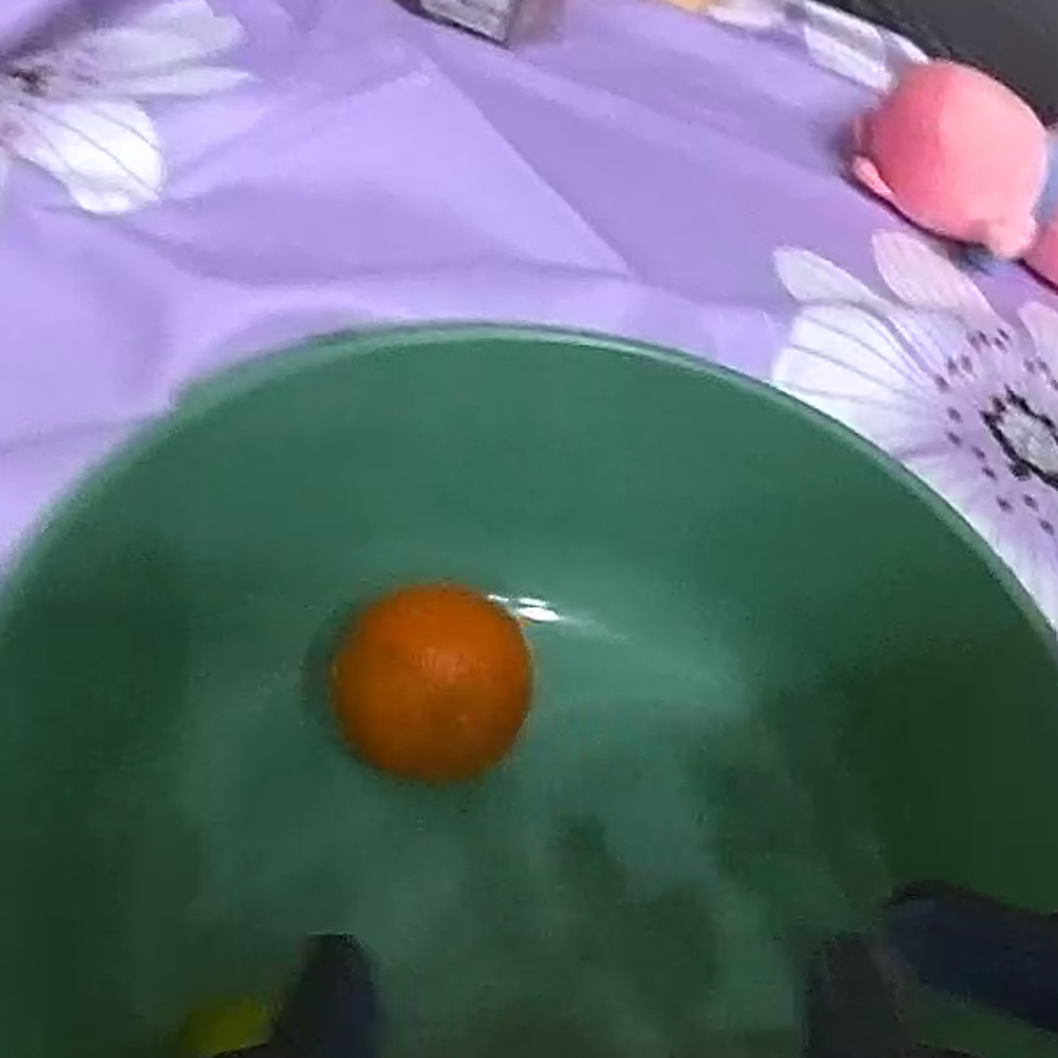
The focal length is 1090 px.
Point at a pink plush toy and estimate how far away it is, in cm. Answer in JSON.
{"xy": [955, 150], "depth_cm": 41.9}
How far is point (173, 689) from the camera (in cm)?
21.4
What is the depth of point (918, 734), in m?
0.230
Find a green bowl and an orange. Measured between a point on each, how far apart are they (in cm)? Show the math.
Green bowl: pixel (807, 699), depth ≈ 25.3 cm
Orange: pixel (435, 659), depth ≈ 21.7 cm
Difference across the image ≈ 8.2 cm
Depth difference = 25.3 − 21.7 = 3.6 cm
Straight-line distance = √(difference across the image² + depth difference²) = √(8.2² + 3.6²) = 9.0 cm
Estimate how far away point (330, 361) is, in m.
0.201
